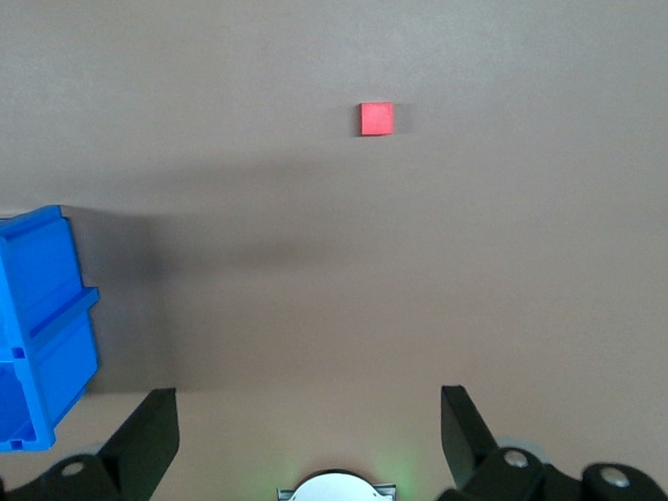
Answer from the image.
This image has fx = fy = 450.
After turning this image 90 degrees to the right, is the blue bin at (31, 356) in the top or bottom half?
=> top
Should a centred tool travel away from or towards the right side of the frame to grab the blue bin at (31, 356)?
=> away from
